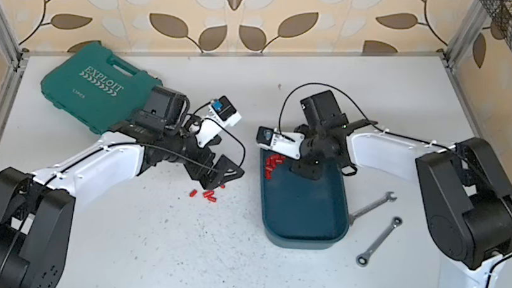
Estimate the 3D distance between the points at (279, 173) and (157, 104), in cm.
40.5
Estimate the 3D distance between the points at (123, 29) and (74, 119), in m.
0.281
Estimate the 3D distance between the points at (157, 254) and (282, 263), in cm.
24.2
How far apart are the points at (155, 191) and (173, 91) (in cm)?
32.6
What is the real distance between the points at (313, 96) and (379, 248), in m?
0.330
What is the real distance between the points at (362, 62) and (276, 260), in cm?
60.1
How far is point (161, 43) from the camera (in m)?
1.241
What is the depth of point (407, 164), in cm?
61.1
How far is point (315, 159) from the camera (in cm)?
87.6
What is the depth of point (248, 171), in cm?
101.0
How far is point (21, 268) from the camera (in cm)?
47.6
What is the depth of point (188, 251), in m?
0.899
